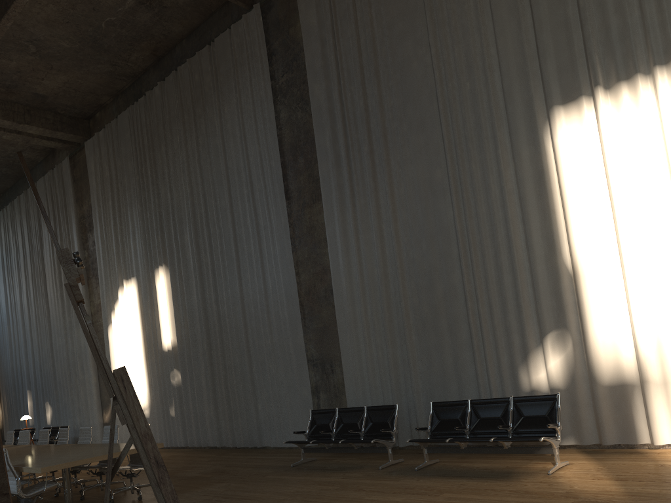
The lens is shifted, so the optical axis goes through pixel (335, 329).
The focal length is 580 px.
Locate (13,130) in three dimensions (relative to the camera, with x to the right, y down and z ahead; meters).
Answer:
(-8.68, -5.35, 15.51)

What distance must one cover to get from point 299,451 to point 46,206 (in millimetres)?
12847

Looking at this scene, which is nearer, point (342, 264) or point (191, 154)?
point (342, 264)

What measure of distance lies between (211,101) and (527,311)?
327 inches

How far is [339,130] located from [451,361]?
175 inches

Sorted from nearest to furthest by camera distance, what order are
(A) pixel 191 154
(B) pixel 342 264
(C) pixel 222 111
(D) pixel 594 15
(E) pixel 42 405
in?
(D) pixel 594 15, (B) pixel 342 264, (C) pixel 222 111, (A) pixel 191 154, (E) pixel 42 405

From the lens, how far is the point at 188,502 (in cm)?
744

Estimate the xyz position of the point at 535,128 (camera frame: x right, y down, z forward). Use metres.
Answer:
(2.64, -2.66, 7.61)

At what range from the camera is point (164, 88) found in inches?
532

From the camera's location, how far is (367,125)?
9.49 metres

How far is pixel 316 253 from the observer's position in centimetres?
1064

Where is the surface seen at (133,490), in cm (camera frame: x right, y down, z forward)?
(-290, 232, 825)

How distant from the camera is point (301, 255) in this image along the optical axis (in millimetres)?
10908

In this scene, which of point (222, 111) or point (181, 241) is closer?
point (222, 111)

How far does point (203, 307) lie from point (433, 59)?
22.9ft

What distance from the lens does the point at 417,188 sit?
888cm

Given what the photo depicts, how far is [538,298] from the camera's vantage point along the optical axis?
7643 mm

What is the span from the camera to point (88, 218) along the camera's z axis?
1666 cm

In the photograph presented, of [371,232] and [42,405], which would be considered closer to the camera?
[371,232]

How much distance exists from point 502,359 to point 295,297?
169 inches

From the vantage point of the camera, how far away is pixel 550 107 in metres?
7.44

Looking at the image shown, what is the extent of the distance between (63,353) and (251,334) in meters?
9.09

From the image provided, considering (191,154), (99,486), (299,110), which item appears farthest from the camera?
(191,154)
